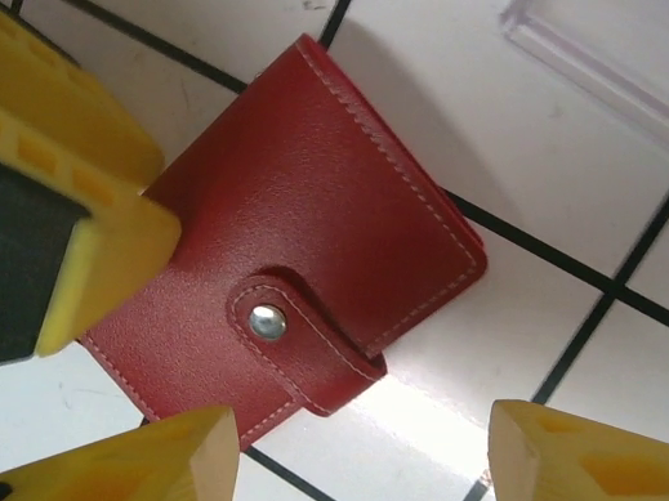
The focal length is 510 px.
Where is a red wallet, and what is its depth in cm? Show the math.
Position in the image: (322, 244)
Edges: (168, 167), (379, 377)
Apparent span = sqrt((379 - 168)^2 + (377 - 167)^2) = 298 px
True span ≈ 7.9 cm
Depth = focal length * true span / apparent span = 510 * 7.9 / 298 = 13.5 cm
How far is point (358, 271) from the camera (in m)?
0.126
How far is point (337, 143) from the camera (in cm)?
12.3
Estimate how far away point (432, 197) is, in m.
0.122
